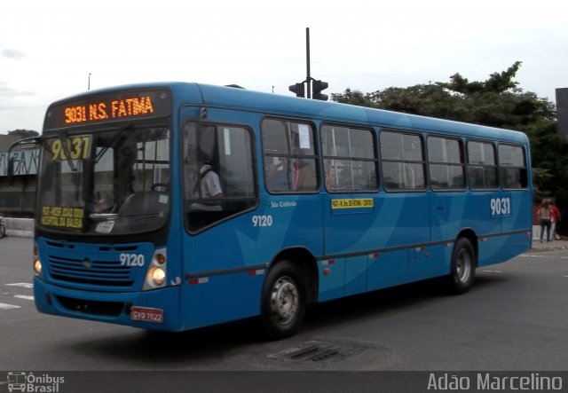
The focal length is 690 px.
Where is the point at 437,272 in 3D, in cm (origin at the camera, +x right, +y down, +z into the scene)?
(255, 126, 1135)

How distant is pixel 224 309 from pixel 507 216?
8.09 m

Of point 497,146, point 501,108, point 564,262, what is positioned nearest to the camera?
point 497,146

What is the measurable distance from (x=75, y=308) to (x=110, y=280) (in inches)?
27.5

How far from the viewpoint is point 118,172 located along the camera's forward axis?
723cm

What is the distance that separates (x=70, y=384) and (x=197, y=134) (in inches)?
108

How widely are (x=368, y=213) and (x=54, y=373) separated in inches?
189

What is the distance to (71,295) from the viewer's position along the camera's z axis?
24.1ft

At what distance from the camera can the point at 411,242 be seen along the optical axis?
418 inches

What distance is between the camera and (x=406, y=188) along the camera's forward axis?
10594 millimetres

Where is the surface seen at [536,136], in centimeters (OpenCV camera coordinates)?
(1183, -283, 3212)

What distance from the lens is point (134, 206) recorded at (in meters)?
7.04

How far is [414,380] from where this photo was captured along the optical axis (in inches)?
254

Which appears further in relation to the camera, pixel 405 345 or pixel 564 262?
pixel 564 262

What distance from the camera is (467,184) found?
12336mm

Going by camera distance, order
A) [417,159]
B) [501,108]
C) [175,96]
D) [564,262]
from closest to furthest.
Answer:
1. [175,96]
2. [417,159]
3. [564,262]
4. [501,108]

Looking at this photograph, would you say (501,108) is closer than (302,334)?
No

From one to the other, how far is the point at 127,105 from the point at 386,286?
15.6 ft

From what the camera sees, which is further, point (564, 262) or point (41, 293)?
point (564, 262)

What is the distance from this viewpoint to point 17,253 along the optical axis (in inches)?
844

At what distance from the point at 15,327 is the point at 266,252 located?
3.81 m

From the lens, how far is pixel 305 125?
877cm

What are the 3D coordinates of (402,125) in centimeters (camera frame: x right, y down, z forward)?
(185, -111, 1068)
